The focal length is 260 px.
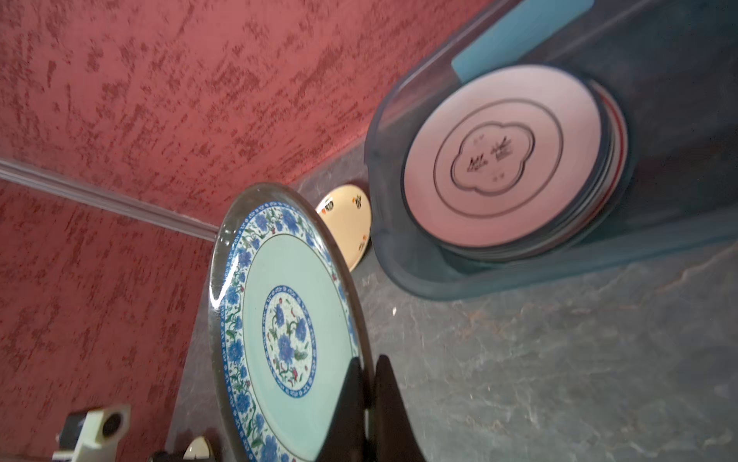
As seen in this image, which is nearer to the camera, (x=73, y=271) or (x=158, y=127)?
(x=158, y=127)

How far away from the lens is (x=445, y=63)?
0.946 feet

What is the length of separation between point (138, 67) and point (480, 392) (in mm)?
580

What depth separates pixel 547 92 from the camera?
23.8cm

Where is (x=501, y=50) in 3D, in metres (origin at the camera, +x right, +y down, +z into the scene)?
(0.141, -0.180, 0.276)

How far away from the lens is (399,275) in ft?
0.76

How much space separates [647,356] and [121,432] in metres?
0.49

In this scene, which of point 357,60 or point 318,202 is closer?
point 357,60

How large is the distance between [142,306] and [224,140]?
50.1 centimetres

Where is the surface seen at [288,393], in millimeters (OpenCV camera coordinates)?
(-44, 82, 141)

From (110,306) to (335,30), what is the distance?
0.79m

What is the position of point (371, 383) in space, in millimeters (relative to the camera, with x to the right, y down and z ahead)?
(1, 44, 81)

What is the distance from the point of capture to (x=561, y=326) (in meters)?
0.22

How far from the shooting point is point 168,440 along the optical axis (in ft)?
1.98

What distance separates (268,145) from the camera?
1.706 feet

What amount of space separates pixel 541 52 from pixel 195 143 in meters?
0.58

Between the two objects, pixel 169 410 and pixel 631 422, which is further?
pixel 169 410

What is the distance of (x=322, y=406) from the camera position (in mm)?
123

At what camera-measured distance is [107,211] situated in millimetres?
670

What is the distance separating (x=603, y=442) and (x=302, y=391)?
213 mm

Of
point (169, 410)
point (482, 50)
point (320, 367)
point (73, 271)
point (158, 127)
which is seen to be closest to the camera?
point (320, 367)

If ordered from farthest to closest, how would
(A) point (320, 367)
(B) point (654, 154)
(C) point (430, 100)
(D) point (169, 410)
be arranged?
(D) point (169, 410) > (C) point (430, 100) > (B) point (654, 154) > (A) point (320, 367)

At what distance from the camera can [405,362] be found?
0.29m
